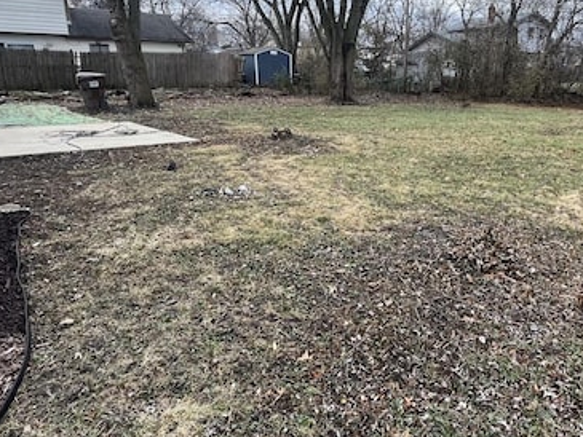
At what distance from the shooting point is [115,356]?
7.77ft

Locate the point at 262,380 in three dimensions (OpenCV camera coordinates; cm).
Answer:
(-11, 71, 212)

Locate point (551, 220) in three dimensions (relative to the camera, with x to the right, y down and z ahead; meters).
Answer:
(2.27, 0.03, 3.74)

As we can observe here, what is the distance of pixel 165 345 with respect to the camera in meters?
2.42

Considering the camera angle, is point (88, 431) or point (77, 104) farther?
point (77, 104)

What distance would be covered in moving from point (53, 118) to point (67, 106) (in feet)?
11.3

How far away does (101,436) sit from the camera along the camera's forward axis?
188 cm

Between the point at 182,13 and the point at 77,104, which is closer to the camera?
the point at 77,104

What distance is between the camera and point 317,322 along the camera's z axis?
252 centimetres

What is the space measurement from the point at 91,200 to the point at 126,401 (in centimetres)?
315

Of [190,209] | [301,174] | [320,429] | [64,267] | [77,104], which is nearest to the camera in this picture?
[320,429]

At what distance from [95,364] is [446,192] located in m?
3.58

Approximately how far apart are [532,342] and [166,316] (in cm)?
193

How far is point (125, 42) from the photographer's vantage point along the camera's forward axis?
11.8 meters

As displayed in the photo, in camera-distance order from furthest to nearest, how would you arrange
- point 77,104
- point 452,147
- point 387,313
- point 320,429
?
point 77,104, point 452,147, point 387,313, point 320,429

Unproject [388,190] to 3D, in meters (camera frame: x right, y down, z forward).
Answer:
(1.05, -0.30, 4.80)

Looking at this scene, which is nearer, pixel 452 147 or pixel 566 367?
pixel 566 367

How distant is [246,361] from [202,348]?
0.25 meters

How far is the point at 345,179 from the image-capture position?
5274 mm

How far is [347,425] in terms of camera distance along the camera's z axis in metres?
1.83

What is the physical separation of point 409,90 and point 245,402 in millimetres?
17910

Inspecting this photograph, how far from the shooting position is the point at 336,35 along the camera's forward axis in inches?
592

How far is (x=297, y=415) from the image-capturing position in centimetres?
189
